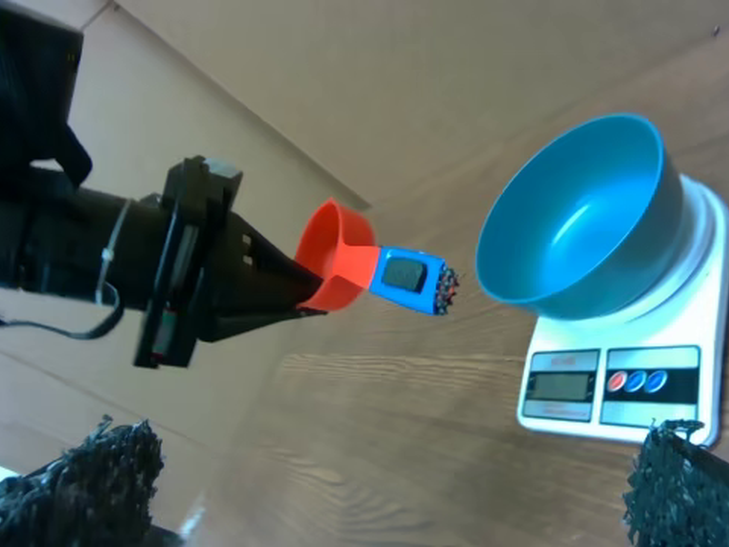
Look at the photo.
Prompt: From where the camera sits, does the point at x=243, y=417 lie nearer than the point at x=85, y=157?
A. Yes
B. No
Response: B

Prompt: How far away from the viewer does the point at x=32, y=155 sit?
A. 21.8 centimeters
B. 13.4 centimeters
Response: A

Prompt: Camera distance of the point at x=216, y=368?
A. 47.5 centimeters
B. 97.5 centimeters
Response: B

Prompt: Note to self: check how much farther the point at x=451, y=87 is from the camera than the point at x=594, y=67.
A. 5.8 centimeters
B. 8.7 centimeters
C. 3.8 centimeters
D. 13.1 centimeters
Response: D

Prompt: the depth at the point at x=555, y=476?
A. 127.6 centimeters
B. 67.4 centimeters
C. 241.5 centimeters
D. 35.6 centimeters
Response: D

